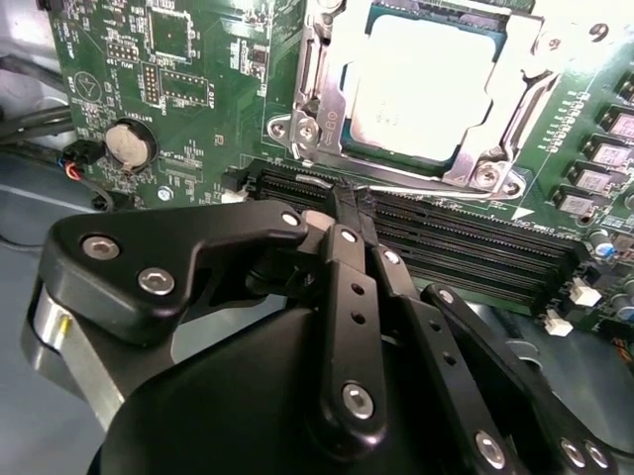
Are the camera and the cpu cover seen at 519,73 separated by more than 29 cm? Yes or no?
No.
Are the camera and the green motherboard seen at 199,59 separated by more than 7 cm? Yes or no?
Yes.
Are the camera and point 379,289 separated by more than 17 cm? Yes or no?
No.
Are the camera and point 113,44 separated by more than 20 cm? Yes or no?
No.
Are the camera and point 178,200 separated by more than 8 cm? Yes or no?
Yes.
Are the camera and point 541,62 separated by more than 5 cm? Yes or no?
Yes.
